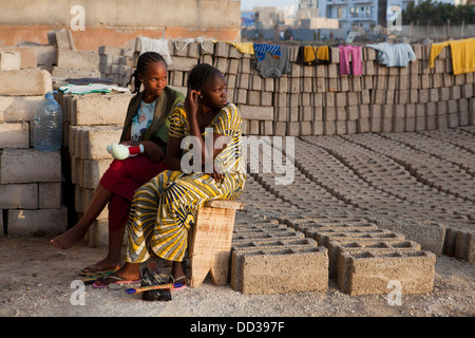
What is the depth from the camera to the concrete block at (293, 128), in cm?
1200.0
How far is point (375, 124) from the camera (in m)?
12.480
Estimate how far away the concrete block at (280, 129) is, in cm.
1196.1
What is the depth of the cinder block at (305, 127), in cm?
1206.2
